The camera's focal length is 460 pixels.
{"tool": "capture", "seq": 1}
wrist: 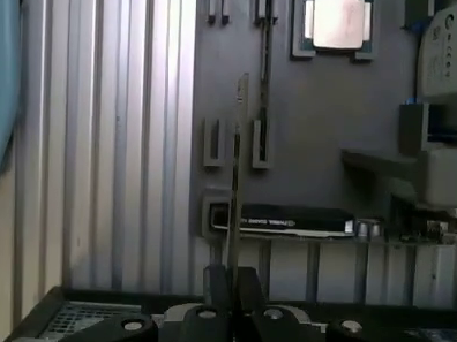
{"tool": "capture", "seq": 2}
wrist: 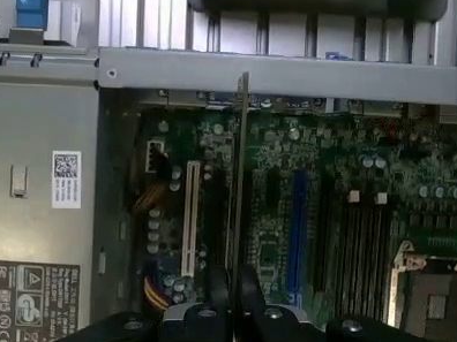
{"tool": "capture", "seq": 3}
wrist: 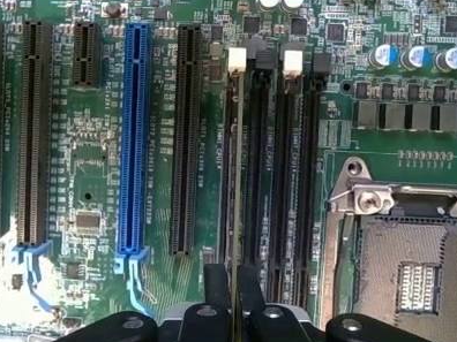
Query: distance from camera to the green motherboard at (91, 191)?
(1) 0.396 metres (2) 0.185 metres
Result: 2
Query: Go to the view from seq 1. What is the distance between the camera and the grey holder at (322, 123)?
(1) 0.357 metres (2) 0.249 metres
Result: 1
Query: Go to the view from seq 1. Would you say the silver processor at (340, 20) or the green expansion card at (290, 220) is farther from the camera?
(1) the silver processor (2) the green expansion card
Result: 1
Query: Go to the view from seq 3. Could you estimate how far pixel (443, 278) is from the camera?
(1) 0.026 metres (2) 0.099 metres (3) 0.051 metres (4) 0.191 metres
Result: 4
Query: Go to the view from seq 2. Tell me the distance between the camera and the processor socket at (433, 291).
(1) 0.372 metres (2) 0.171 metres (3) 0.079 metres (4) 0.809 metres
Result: 1
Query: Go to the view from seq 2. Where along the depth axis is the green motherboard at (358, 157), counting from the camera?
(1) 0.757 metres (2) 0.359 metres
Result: 2
